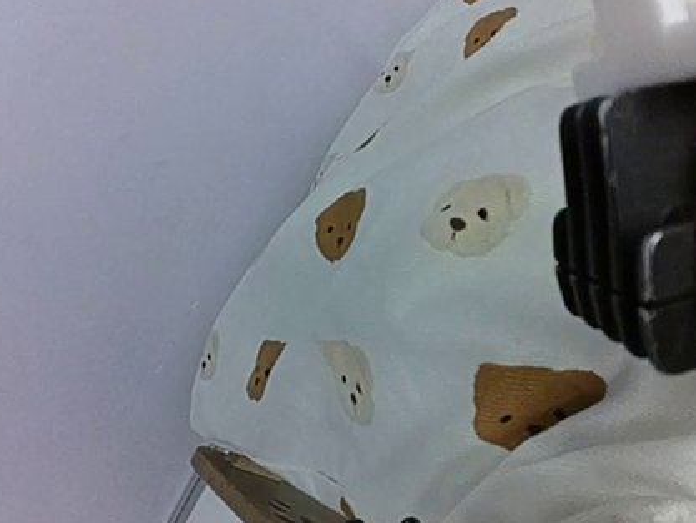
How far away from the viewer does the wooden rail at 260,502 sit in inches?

It's roughly 12.6 inches from the lens.

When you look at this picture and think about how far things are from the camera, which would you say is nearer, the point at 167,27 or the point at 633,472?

It looks like the point at 633,472 is nearer.

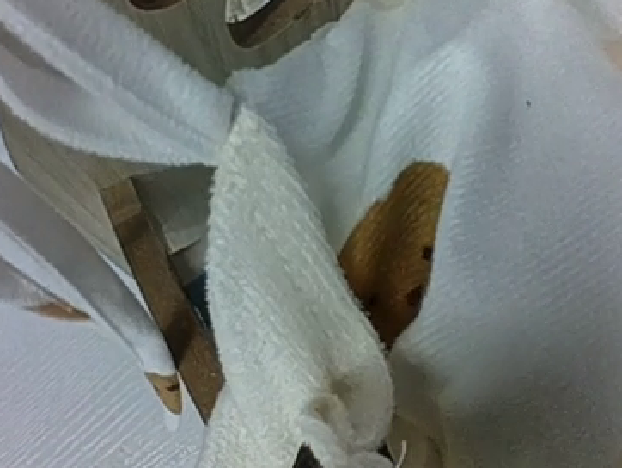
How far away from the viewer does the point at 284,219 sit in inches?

It's roughly 3.8 inches from the lens.

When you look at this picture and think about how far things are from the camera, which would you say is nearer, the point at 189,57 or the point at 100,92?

It looks like the point at 100,92 is nearer.

